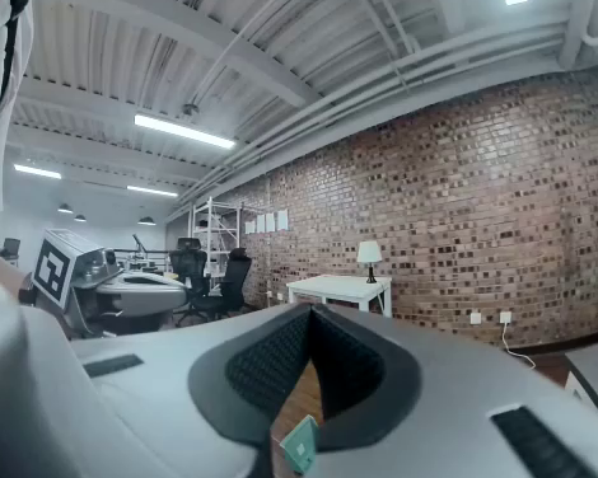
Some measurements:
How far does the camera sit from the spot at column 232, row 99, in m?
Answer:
about 1.88 m
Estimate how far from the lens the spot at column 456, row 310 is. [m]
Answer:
about 1.25 m
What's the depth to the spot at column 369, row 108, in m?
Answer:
about 1.66 m
